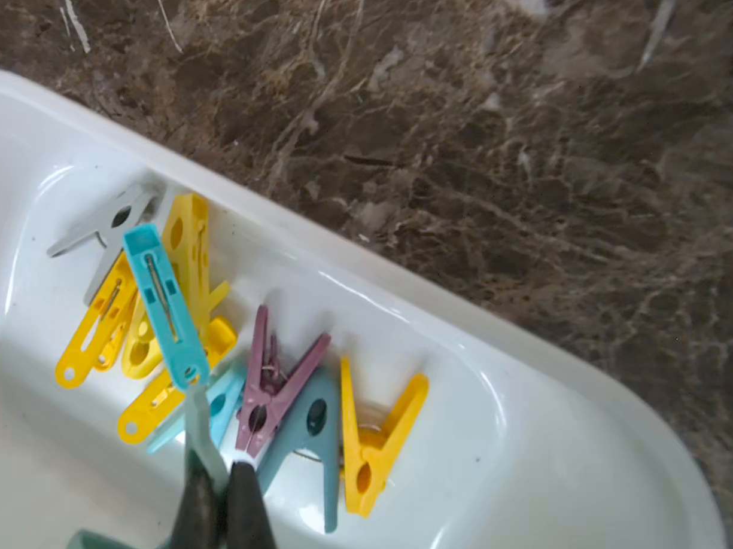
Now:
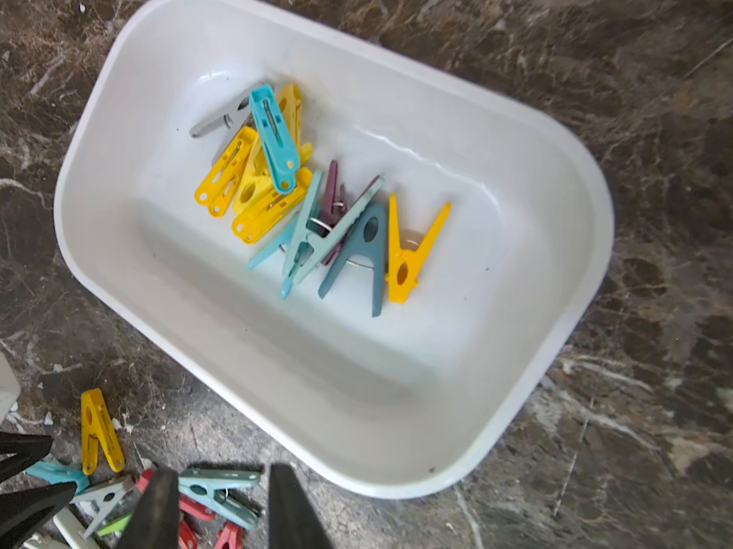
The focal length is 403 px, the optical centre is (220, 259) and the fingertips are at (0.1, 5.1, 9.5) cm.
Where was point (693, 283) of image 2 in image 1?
out of view
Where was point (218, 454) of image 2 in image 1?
out of view
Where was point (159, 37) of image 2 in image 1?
out of view
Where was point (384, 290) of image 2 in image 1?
[339, 497]
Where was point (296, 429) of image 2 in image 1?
out of view
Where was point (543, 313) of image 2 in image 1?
out of view
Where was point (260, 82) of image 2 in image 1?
[144, 185]
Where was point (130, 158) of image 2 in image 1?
out of view
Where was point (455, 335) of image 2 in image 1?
[438, 540]
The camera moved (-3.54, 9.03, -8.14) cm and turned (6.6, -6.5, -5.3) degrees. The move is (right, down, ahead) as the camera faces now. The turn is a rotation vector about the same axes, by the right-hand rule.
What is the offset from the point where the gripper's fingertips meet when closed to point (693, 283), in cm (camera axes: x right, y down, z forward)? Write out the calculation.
Same point in image 1: out of view, so can't triangulate
Depth ≈ 18.3 cm
Right of the camera ≈ 21.6 cm
Down from the camera ≈ 1.0 cm
From the fingertips = (right, down, depth) − fingertips = (21.6, 1.0, 18.3) − (0.1, 5.1, 9.5) = (21.5, -4.1, 8.8) cm
Between the fingers? no
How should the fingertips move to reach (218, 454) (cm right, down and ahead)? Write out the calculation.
Same point in image 1: out of view, so can't triangulate
Depth ≈ 26.8 cm
Right of the camera ≈ -0.1 cm
Down from the camera ≈ 12.1 cm
From the fingertips = (right, down, depth) − fingertips = (-0.1, 12.1, 26.8) − (0.1, 5.1, 9.5) = (-0.2, 7.0, 17.3) cm
Between the fingers? no
